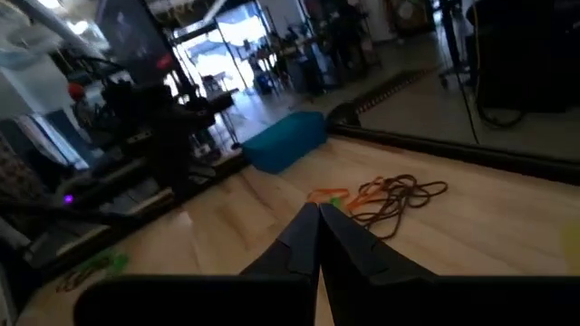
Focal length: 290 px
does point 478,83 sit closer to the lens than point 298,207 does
no
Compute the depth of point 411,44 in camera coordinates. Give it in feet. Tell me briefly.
Approximately 13.9 ft.
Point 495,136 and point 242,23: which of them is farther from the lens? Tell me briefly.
Point 242,23, by depth.
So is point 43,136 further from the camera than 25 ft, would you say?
no
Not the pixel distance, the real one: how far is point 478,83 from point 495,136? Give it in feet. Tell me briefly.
About 1.8 ft, straight-line.
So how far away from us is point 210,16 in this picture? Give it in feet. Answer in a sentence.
I'd say 13.0 ft.
